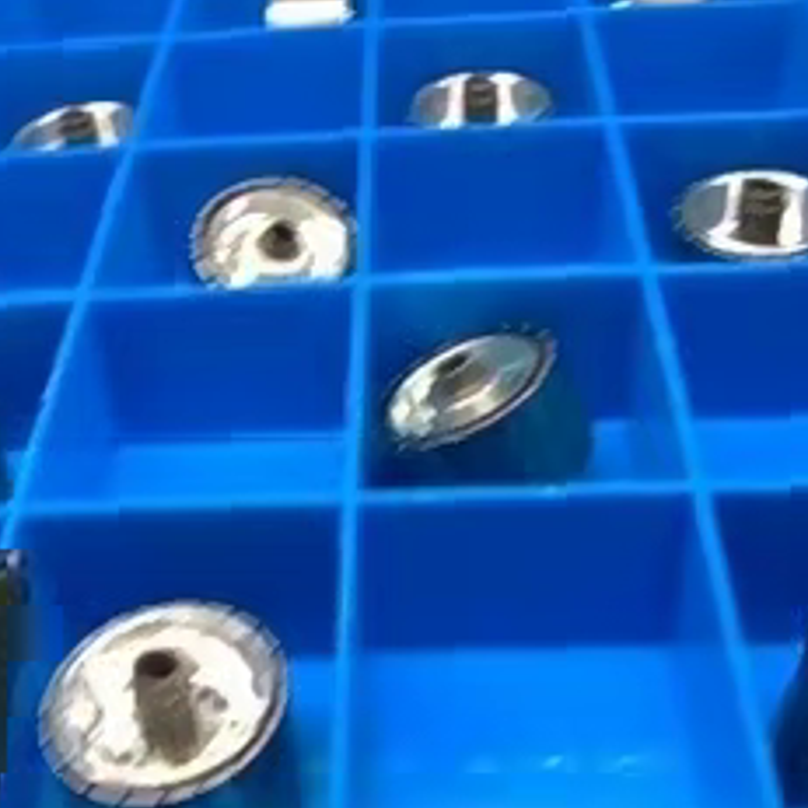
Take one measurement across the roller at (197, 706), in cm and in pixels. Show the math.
Physical span: about 3.4 cm
Edge pixels: (40, 706), (285, 706)
Span in the image = 285 - 40 = 245 px
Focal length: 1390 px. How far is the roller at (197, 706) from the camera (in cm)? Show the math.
Distance = focal length * physical span / span in the image = 1390 * 3.4 / 245 = 19.3 cm
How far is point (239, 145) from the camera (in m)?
0.288
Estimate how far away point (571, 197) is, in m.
0.292
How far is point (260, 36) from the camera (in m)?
0.329
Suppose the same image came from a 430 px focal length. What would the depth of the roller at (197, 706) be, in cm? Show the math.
Distance = focal length * physical span / span in the image = 430 * 3.4 / 245 = 6.0 cm
